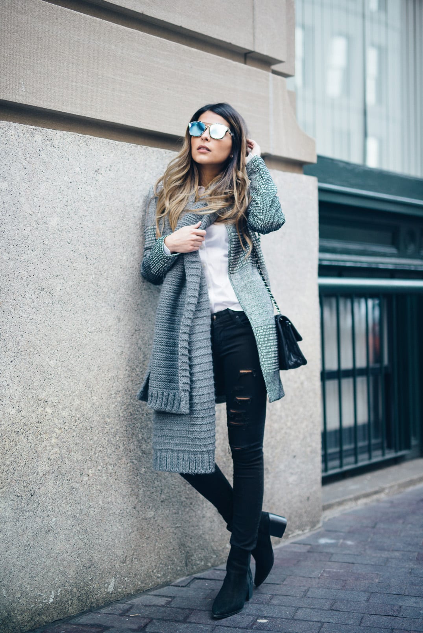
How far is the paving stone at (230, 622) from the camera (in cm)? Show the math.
Endpoints: (186, 622), (256, 614)
Actual size ≈ 28.7 cm
Size in the image = √((256 - 186)² + (622 - 614)²) = 70 px
Focal length ≈ 600 px
Distance = focal length · actual size / size in the image = 600 · 28.7 / 70 = 246.0 cm
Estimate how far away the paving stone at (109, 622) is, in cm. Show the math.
Endpoints: (77, 619), (146, 625)
Actual size ≈ 28.4 cm
Size in the image = √((146 - 77)² + (625 - 619)²) = 69 px
Distance = focal length · actual size / size in the image = 600 · 28.4 / 69 = 247.0 cm
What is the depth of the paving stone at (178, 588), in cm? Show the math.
Endpoints: (152, 591), (213, 587)
Actual size ≈ 28.0 cm
Size in the image = √((213 - 152)² + (591 - 587)²) = 61 px
Distance = focal length · actual size / size in the image = 600 · 28.0 / 61 = 275.4 cm
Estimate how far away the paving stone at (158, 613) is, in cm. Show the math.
Endpoints: (132, 608), (190, 614)
Actual size ≈ 24.6 cm
Size in the image = √((190 - 132)² + (614 - 608)²) = 58 px
Distance = focal length · actual size / size in the image = 600 · 24.6 / 58 = 254.5 cm
